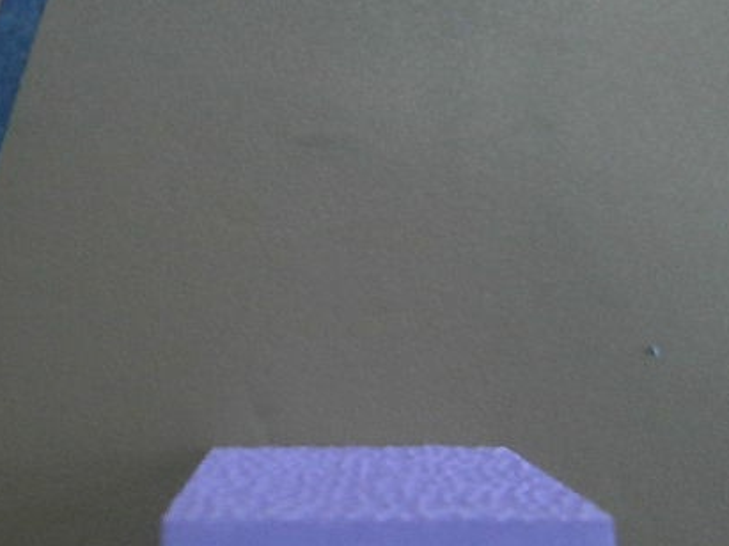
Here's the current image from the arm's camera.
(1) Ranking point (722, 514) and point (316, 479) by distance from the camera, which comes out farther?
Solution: point (722, 514)
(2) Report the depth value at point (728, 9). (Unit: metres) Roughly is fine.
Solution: 0.18
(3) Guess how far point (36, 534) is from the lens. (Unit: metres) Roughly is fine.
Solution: 0.17
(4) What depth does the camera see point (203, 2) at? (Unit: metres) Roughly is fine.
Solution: 0.17
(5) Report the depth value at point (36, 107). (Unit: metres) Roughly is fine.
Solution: 0.17
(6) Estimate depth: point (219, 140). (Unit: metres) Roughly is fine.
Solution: 0.17
